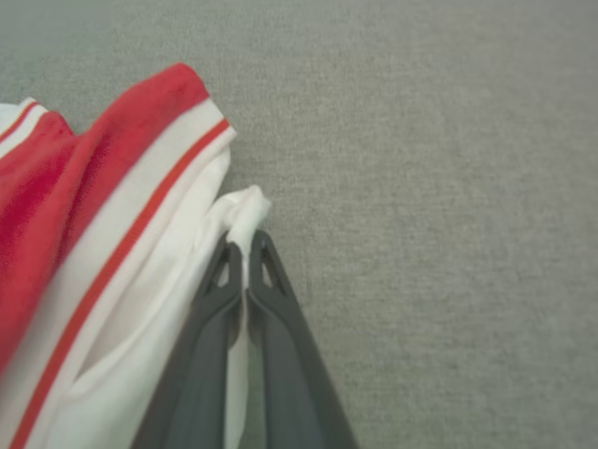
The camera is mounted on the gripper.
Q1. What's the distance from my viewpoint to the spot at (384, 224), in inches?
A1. 5.5 in.

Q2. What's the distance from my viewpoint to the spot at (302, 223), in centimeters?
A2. 13.8 cm.

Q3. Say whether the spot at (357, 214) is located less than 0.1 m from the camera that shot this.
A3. No.

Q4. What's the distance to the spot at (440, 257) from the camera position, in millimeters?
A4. 135 mm.

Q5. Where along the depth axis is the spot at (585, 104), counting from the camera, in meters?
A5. 0.174 m.

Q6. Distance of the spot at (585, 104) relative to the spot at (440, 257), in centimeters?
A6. 11.0 cm.

